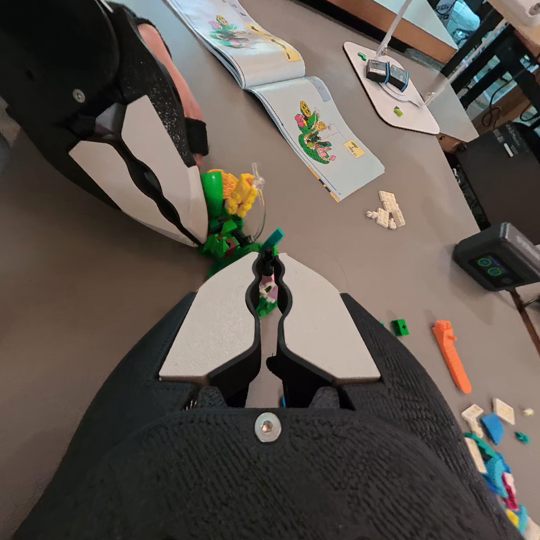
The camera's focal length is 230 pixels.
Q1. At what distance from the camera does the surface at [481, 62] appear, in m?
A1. approximately 1.455 metres

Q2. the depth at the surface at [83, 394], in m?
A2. approximately 0.137 metres

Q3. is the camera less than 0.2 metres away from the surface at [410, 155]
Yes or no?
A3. no

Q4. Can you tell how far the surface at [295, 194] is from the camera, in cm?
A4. approximately 26.0 centimetres

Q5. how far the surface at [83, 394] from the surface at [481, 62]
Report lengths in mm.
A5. approximately 2426 millimetres

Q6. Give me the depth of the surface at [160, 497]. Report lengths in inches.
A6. approximately 1.6 inches

